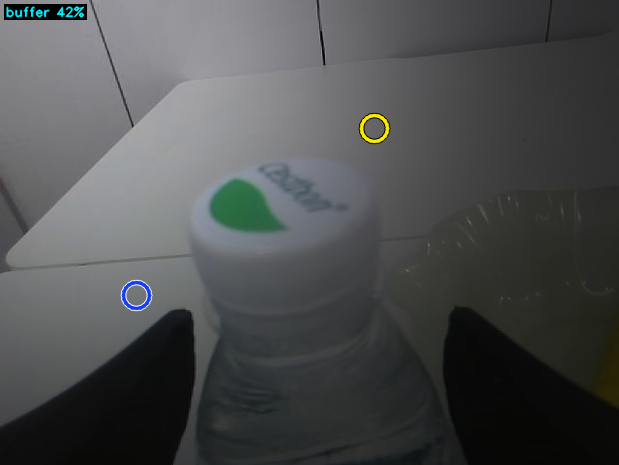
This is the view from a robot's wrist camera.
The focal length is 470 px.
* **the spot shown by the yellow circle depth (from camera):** 59.2 centimeters
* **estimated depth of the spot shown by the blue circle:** 35.4 centimeters
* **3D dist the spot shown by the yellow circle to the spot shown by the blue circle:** 35.8 centimeters
